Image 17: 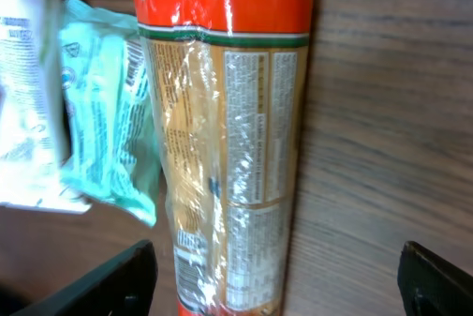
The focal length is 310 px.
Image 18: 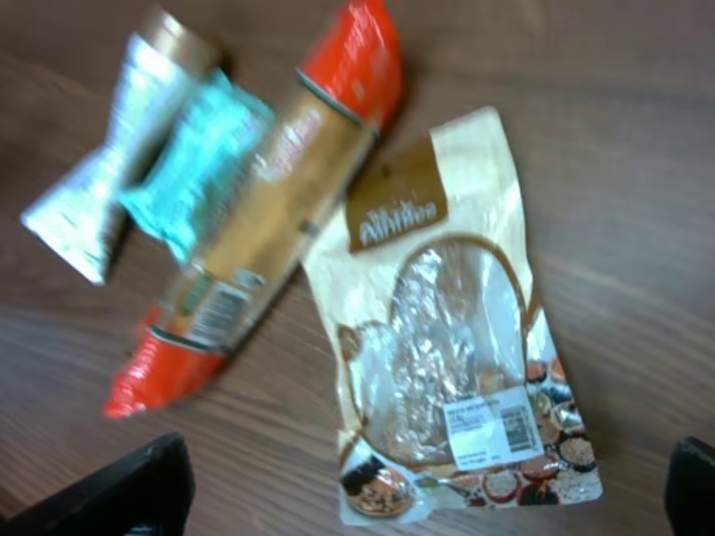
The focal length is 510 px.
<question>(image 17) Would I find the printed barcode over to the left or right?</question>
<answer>left</answer>
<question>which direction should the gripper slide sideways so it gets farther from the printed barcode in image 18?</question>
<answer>left</answer>
